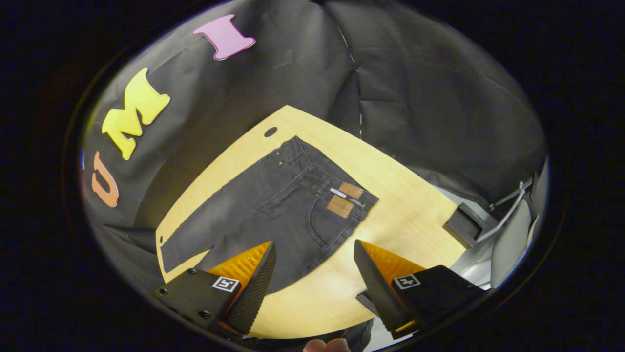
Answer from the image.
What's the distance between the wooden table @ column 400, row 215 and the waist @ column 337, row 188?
about 12.8 centimeters
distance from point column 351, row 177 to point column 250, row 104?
about 50.8 centimeters
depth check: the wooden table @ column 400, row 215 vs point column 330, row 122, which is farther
point column 330, row 122
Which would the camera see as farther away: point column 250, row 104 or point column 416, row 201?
point column 250, row 104
